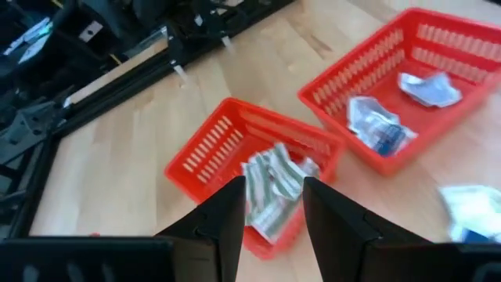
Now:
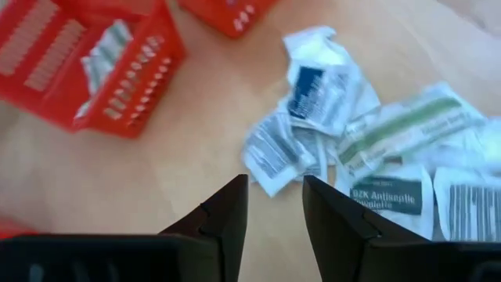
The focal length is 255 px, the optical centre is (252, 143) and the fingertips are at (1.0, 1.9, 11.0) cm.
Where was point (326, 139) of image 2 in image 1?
out of view
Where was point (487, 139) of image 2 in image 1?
out of view
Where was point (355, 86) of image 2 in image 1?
out of view
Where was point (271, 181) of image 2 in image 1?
out of view
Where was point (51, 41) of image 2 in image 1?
[220, 146]
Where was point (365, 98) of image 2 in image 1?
out of view
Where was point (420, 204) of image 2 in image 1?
out of view
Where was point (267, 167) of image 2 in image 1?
out of view
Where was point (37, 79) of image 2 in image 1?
[204, 174]
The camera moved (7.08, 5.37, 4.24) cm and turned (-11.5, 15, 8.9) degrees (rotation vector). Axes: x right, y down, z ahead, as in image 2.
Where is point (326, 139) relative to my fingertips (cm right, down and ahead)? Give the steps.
Same point in image 1: out of view, so can't triangulate
Depth by eye ≈ 16.0 cm
Right of the camera = (x - centre x) * depth / focal length = (326 - 252) * 16.0 / 255 = 4.6 cm
Down from the camera = (y - centre y) * depth / focal length = (139 - 143) * 16.0 / 255 = -0.3 cm
From the fingertips = (right, down, depth) - fingertips = (4.6, -0.3, 16.0) - (1.0, 1.9, 11.0) = (3.6, -2.2, 5.0) cm
Between the fingers? no
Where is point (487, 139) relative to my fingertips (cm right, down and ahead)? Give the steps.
Same point in image 1: out of view, so can't triangulate
Depth by eye ≈ 13.7 cm
Right of the camera ≈ 12.8 cm
Down from the camera ≈ -0.2 cm
From the fingertips = (right, down, depth) - fingertips = (12.8, -0.2, 13.7) - (1.0, 1.9, 11.0) = (11.8, -2.1, 2.7) cm
Between the fingers? no
